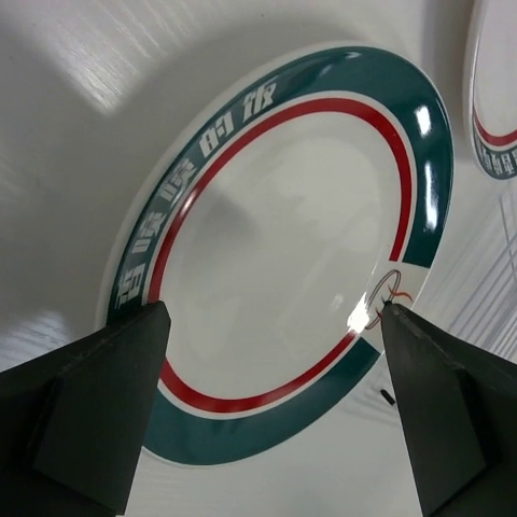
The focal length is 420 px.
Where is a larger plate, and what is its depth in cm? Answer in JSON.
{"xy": [293, 210], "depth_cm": 18.7}
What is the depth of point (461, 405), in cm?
7.9
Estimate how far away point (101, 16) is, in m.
0.110
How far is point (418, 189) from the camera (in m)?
0.231
